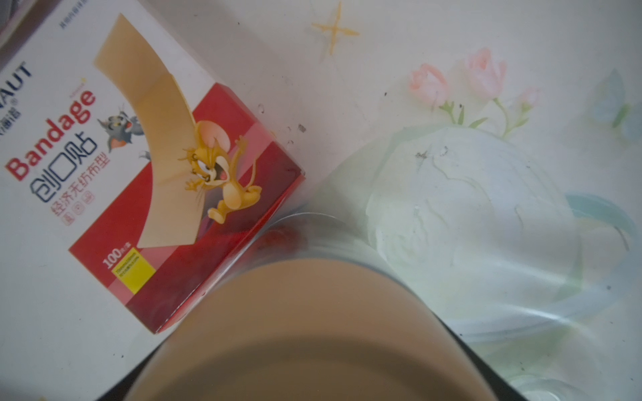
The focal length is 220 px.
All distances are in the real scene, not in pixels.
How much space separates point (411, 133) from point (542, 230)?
10.7cm

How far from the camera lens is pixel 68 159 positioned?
10.4 centimetres

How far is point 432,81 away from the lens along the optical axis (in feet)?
0.475

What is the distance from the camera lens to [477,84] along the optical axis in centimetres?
14.5

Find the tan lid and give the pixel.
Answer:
[313,329]

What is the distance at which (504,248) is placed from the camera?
0.491ft

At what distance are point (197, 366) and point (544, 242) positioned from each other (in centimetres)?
20.5

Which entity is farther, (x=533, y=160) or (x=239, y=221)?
(x=533, y=160)

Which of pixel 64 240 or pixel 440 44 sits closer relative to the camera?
pixel 64 240

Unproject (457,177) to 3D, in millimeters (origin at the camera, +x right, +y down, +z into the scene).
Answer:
(94, -10, 148)

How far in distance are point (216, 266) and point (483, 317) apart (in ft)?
0.566

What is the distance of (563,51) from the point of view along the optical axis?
0.144 metres

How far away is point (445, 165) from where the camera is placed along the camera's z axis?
147 mm

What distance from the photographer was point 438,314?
0.151 meters

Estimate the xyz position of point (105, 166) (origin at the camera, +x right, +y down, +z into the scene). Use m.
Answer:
(-0.097, -0.012, 0.105)

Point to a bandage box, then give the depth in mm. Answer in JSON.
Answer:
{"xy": [139, 174], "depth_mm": 105}

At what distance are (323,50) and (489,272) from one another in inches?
6.88

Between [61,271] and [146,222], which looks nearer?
[146,222]

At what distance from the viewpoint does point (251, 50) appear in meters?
0.144
